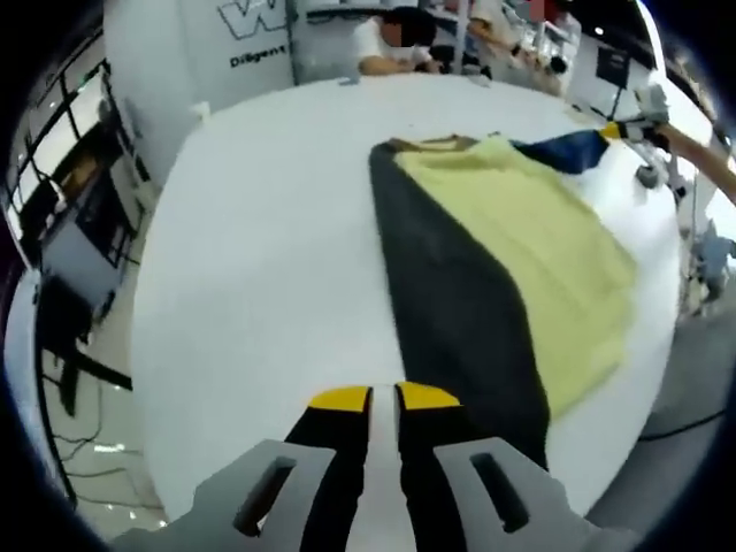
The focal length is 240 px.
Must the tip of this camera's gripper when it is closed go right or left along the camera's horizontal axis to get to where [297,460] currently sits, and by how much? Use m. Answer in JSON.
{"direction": "left", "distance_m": 0.019}

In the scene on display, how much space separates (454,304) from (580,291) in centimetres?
15.9

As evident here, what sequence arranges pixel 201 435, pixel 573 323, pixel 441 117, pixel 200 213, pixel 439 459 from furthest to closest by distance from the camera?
1. pixel 441 117
2. pixel 200 213
3. pixel 573 323
4. pixel 201 435
5. pixel 439 459

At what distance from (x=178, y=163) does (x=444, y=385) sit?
25.03 inches

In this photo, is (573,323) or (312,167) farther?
(312,167)

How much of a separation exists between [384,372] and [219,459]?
153 millimetres

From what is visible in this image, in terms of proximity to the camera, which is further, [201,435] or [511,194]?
[511,194]

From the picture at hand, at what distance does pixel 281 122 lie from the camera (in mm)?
434

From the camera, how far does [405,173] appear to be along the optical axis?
281 mm

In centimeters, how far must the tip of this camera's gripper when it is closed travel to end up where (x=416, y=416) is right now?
5.3

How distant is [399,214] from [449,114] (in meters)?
0.399

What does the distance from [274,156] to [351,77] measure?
55.2cm

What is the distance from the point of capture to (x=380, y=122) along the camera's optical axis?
40.2cm

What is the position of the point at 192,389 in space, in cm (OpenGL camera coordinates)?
(-15.3, -9.5, -14.9)

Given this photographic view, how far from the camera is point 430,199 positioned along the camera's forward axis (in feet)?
0.840

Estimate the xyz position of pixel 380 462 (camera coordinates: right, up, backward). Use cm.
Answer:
(0.5, -12.4, -12.9)

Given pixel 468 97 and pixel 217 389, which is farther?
pixel 468 97

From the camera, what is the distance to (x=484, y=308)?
0.187 meters

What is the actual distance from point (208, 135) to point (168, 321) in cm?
55.2

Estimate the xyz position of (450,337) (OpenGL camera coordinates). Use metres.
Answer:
(0.058, -0.046, -0.176)

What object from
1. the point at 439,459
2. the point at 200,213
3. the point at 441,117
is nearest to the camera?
the point at 439,459

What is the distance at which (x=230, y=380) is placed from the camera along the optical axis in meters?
0.157

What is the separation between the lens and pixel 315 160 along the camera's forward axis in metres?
0.321

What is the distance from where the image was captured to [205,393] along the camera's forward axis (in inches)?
5.84

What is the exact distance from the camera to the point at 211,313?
18.9cm

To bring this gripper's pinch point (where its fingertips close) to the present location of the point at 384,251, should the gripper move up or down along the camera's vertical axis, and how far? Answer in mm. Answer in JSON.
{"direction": "up", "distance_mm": 73}

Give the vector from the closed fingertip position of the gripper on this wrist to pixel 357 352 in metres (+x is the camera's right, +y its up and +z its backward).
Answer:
(-0.009, -0.005, -0.049)
